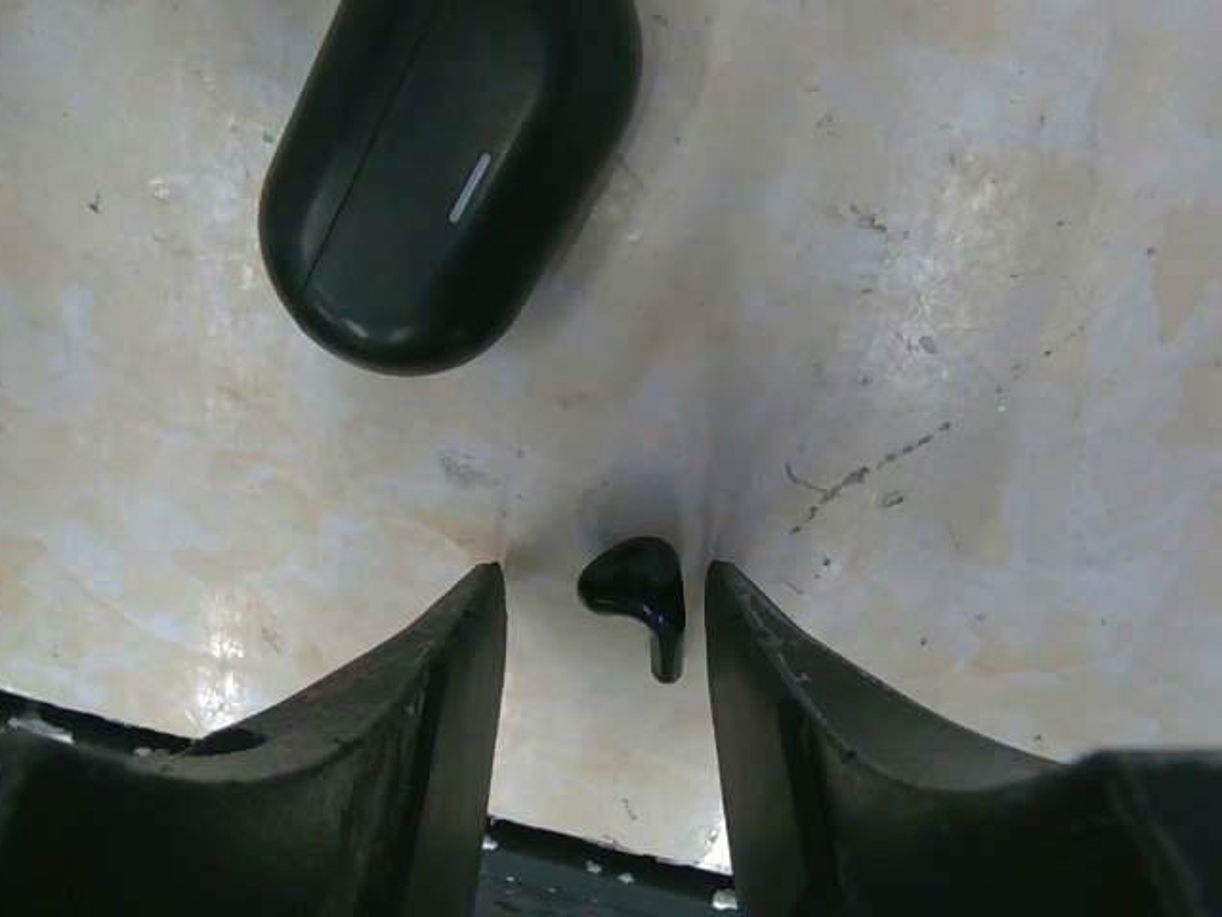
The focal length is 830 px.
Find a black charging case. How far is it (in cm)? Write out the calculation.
Pixel: (463, 113)
Edge pixels: (301, 98), (574, 217)
Size in pixels = sqrt((574 - 301)^2 + (217 - 98)^2) = 298 px
Real size ≈ 3.8 cm
Depth = focal length * real size / size in pixels = 830 * 3.8 / 298 = 10.6 cm
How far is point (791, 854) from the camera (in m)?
0.07
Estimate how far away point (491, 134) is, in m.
0.10
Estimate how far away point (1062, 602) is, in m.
0.15
